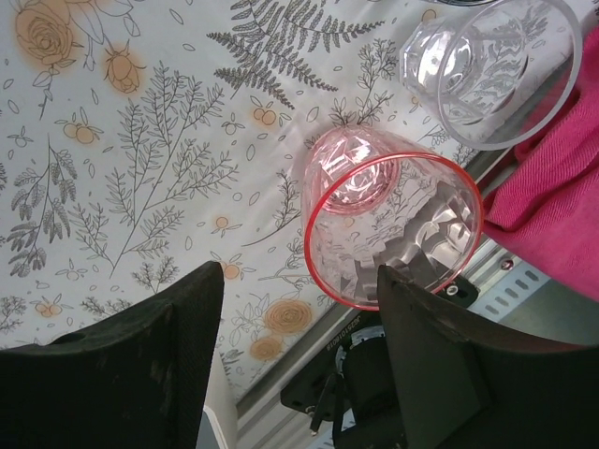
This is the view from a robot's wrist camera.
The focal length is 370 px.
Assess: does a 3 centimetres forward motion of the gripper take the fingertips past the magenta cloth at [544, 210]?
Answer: No.
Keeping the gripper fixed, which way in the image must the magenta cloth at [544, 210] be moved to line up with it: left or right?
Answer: Left.
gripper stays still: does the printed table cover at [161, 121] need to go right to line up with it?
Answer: Yes.
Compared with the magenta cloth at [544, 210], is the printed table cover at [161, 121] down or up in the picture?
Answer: Up.
